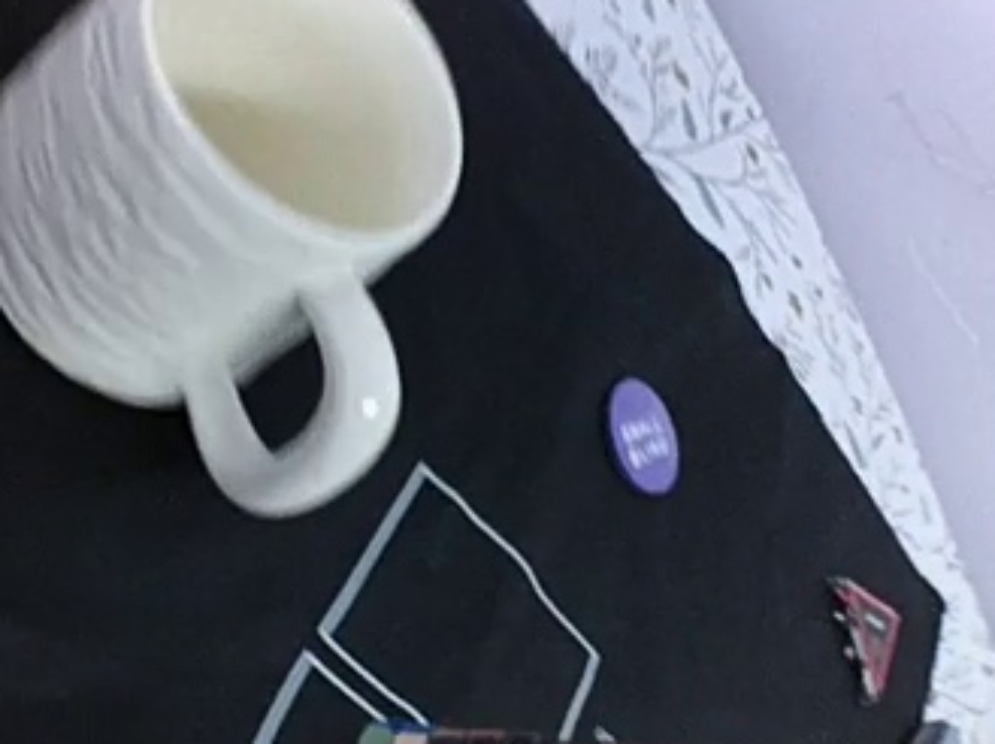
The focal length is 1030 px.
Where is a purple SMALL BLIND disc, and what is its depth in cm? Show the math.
Position in the image: (639, 421)
Opposite edges: (628, 378), (656, 493)
Span in pixels = sqrt((656 - 628)**2 + (493 - 378)**2) = 118 px
True span ~ 4.8 cm
Distance from the camera = focal length * true span / span in pixels = 1030 * 4.8 / 118 = 41.9 cm
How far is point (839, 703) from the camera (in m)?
0.477
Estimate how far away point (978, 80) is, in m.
0.644
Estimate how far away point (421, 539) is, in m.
0.306
